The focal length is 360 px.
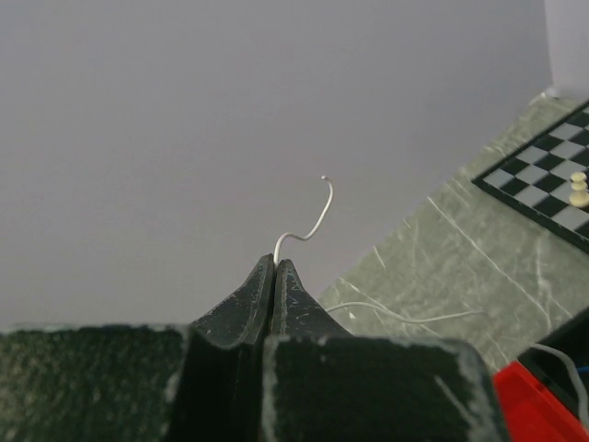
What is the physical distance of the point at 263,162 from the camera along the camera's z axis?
560mm

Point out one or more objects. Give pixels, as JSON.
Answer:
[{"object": "thin white cable", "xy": [321, 217]}]

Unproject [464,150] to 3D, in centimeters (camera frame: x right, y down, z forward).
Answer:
(34.5, -14.7, 72.3)

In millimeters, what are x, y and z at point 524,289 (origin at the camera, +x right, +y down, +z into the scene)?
(333, 95, 514)

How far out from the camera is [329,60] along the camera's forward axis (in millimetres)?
537

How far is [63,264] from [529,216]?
70.0cm

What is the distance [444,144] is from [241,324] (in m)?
0.71

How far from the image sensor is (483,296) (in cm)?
53.8

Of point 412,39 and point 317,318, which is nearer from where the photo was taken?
point 317,318

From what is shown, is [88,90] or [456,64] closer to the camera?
[88,90]

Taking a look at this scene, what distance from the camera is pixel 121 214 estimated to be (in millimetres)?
503

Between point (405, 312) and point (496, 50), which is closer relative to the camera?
point (405, 312)

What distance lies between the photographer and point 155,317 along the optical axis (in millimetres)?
590

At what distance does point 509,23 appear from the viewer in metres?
0.64

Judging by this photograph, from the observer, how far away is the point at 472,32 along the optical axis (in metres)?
0.62

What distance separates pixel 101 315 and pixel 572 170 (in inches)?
30.69

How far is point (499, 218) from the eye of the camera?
61.0cm

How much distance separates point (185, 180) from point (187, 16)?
21.2 centimetres
